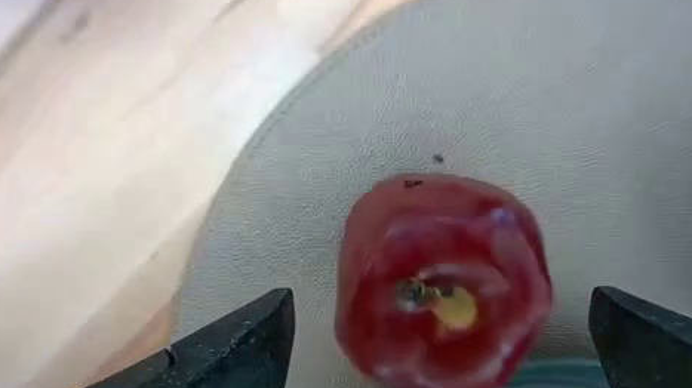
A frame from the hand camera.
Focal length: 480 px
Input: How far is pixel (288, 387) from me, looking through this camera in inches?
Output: 7.8 inches.
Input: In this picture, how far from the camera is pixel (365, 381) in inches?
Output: 7.7 inches.
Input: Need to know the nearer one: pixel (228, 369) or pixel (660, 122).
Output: Pixel (228, 369).
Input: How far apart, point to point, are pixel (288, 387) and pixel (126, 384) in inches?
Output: 5.7 inches.
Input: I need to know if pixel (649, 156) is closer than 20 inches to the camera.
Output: Yes.
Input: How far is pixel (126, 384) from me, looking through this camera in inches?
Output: 2.6 inches.
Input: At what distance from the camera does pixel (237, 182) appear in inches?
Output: 7.6 inches.
